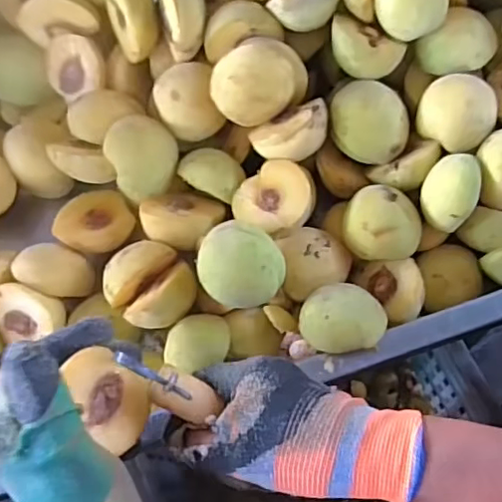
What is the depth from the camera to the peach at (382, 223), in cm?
44.4
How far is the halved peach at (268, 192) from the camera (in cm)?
44.7
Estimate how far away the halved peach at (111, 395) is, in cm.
33.7
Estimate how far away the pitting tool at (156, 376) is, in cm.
32.4
